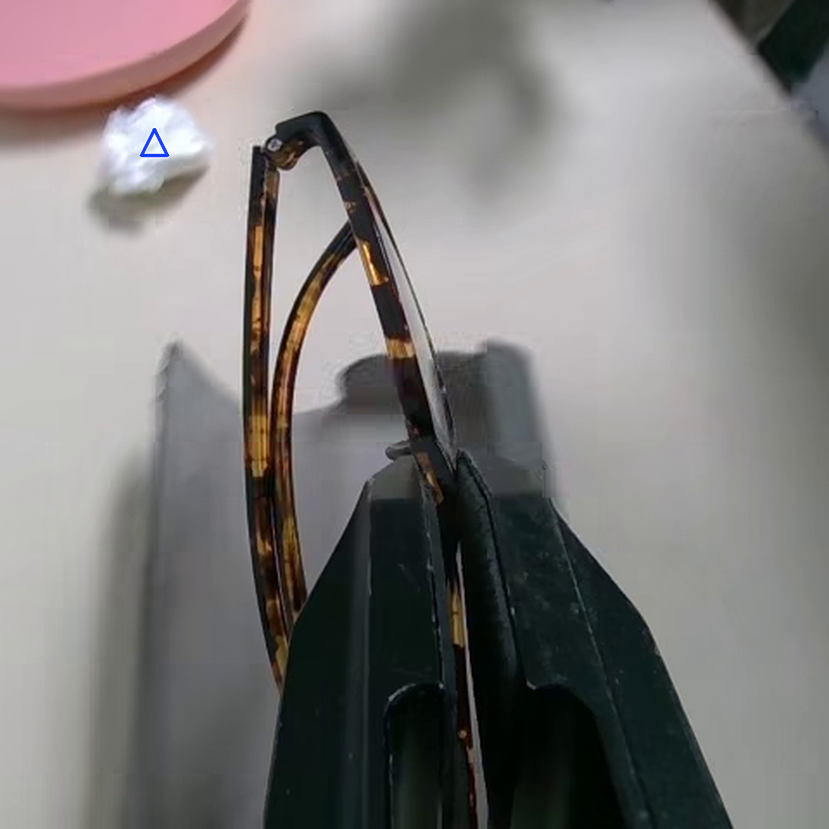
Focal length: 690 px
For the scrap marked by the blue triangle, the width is 4.4 centimeters.
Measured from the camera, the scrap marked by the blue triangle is 27.7 centimeters away.
